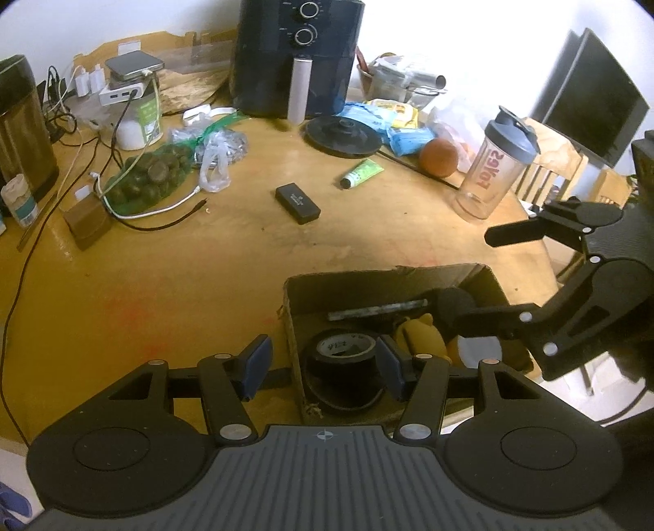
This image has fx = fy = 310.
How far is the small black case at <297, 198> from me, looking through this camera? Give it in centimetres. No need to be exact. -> about 42 cm
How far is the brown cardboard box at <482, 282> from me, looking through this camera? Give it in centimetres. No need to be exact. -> about 33 cm
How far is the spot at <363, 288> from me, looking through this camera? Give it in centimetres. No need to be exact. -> about 30 cm
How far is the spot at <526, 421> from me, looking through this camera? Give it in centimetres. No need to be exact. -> about 6 cm
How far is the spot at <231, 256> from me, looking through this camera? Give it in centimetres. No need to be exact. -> about 36 cm
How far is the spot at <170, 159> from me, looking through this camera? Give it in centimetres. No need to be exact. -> about 38 cm
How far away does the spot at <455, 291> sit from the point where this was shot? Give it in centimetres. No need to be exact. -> about 33 cm
